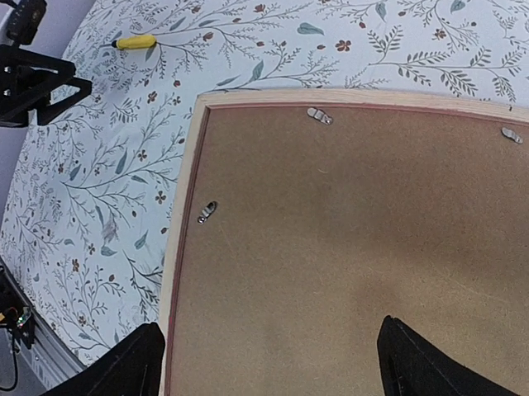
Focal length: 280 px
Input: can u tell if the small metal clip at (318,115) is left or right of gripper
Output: Right.
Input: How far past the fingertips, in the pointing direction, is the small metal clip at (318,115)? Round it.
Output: 7 inches.
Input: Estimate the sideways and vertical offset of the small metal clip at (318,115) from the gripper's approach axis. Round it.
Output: 2 inches right / 2 inches up.
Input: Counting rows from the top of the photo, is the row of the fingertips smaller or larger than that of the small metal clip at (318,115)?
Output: Larger.
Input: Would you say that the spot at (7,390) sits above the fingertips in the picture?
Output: No.
